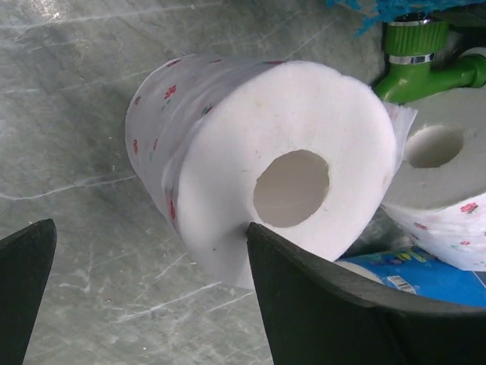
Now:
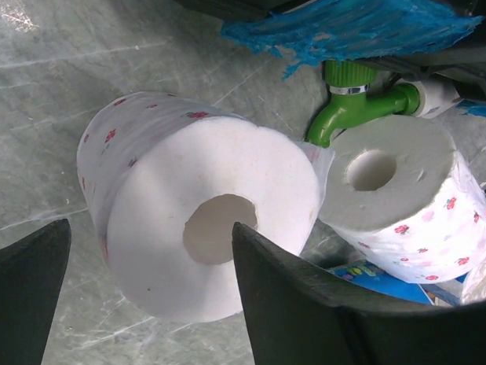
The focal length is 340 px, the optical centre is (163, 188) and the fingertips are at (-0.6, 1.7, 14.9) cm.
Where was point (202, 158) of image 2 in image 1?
[281, 107]
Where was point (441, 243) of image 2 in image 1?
out of view
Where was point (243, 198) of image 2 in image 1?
[318, 156]
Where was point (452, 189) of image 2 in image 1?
out of view
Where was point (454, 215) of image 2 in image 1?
out of view
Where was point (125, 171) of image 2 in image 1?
[199, 119]
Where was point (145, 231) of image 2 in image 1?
[217, 185]
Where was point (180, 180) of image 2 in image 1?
[257, 130]
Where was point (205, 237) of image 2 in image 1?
[269, 201]
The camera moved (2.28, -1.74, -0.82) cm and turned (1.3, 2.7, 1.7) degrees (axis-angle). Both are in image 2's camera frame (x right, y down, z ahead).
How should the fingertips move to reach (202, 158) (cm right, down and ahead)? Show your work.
Match in image 1: (281, 107)
Lens distortion: small
With the camera's turn undone = (281, 107) rotated by (-1.3, -2.7, -1.7) degrees = (260, 113)
Shift in x = 260 - 202 = 58 px
Pixels from centre = 260 - 163 = 97 px
Depth = (focal length × move right - pixels from centre × move ahead) / shift = (340 × 2.28 - 97 × (-0.82)) / 58 = (775.2 - (-79.54)) / 58 = 854.74 / 58 = 14.7 cm
Right of the camera = (x - centre x) × depth / focal length = (202 - 163) × 14.7 / 340 = 1.7 cm
Down from the camera = (y - centre y) × depth / focal length = (158 - 188) × 14.7 / 340 = -1.3 cm
Offset = (right, down, depth) - fingertips = (1.7, -1.3, 14.7) - (-0.6, 1.7, 14.9) = (2.3, -3.0, -0.2) cm
Between the fingers? no
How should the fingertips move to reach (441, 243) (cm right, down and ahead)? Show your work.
Match in image 1: out of view, so can't triangulate
Estimated depth ≈ 25.9 cm
Right of the camera ≈ 21.5 cm
Down from the camera ≈ 4.2 cm
Offset = (right, down, depth) - fingertips = (21.5, 4.2, 25.9) - (-0.6, 1.7, 14.9) = (22.1, 2.5, 11.0) cm
Between the fingers? no
